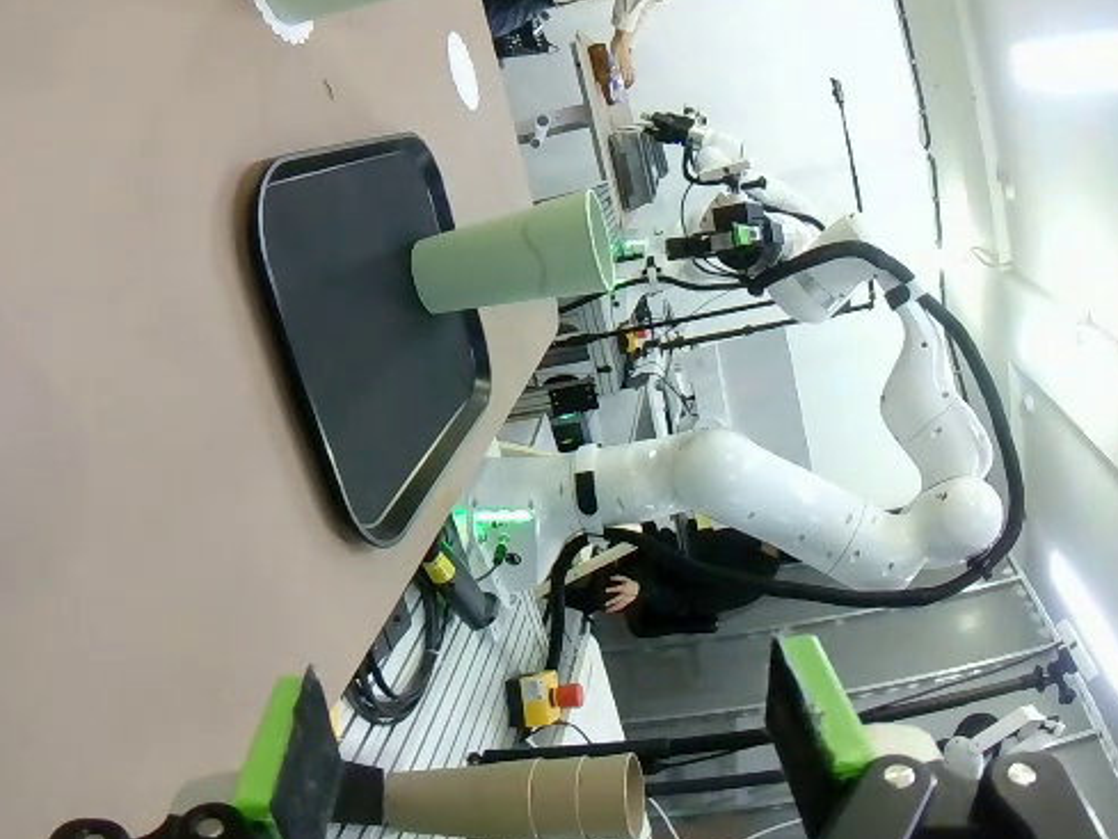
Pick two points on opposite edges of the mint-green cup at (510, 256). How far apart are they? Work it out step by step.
Actual size ≈ 6.9 cm
Endpoints: (505, 216), (517, 300)
Apparent size = √((517 - 505)² + (300 - 216)²) = 85 px
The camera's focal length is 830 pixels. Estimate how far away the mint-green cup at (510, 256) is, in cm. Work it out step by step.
Depth = focal length · actual size / apparent size = 830 · 6.9 / 85 = 67.4 cm
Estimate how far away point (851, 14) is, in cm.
326.6
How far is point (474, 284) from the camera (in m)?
0.672
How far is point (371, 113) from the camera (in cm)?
65.2
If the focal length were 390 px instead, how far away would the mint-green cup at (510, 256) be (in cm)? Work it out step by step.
Depth = focal length · actual size / apparent size = 390 · 6.9 / 85 = 31.7 cm
